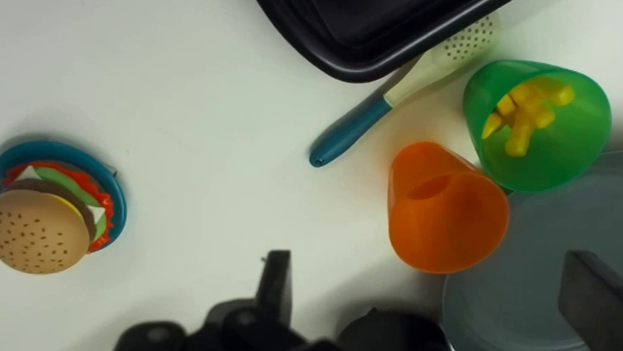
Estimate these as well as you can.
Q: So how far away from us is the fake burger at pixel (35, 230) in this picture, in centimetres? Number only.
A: 32.9
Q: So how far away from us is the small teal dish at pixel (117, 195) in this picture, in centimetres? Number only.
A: 38.0
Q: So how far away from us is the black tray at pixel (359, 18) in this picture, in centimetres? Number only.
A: 33.9
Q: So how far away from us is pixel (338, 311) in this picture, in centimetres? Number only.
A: 45.5
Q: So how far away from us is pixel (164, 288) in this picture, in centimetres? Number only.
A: 43.7
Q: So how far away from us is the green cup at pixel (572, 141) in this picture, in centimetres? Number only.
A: 32.0
